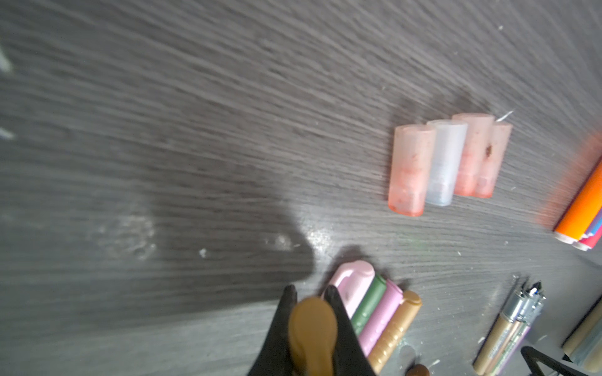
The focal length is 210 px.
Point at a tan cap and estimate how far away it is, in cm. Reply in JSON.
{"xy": [313, 328], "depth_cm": 6.4}
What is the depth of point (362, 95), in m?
0.081
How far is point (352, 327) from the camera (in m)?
0.069
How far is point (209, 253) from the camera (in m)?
0.079
